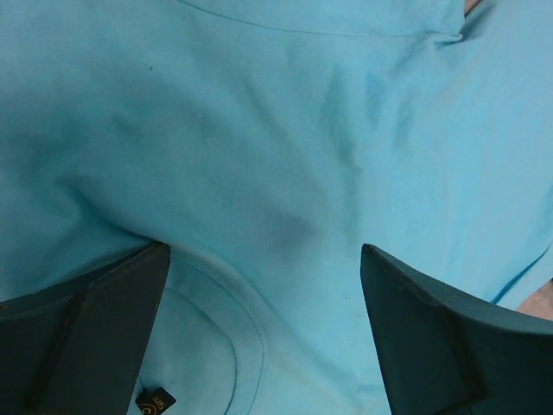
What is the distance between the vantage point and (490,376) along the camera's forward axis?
5.9 centimetres

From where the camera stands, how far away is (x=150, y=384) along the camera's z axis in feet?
0.571

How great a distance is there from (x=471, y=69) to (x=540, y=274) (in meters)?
0.360

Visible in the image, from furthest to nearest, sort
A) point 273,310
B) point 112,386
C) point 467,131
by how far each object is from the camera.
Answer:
1. point 467,131
2. point 273,310
3. point 112,386

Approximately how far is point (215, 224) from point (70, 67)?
0.085 m

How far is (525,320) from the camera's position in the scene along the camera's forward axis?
69 mm

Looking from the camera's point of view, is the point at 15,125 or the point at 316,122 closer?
the point at 15,125

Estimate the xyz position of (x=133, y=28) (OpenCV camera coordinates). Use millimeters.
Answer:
(-51, -65, 120)

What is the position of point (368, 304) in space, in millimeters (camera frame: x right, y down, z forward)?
(37, 38, 134)

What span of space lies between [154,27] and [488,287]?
1.341ft

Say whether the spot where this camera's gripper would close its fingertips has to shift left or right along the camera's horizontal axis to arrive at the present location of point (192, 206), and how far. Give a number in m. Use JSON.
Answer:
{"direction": "left", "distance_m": 0.032}

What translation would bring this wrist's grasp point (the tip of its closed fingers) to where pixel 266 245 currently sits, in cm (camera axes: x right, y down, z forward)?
(0.1, 0.2, 3.6)

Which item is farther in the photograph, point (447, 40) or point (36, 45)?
point (447, 40)

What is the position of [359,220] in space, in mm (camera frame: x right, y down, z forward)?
(55, 7, 220)

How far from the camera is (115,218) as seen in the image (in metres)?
0.138

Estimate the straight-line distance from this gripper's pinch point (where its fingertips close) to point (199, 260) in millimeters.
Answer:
36

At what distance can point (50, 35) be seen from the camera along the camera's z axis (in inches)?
4.29

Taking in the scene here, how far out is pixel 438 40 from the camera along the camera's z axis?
0.205m

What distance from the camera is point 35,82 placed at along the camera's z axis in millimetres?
111

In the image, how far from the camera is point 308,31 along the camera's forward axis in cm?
15.7

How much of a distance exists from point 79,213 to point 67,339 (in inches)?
2.53

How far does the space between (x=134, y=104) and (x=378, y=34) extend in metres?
0.131

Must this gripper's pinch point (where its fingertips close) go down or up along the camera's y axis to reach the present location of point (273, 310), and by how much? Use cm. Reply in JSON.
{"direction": "down", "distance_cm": 4.3}

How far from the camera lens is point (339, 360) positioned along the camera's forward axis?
0.856ft

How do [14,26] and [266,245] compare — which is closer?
[14,26]

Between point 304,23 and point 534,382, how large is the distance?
0.155 m

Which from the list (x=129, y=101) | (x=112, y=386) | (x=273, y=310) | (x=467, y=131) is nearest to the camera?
(x=112, y=386)
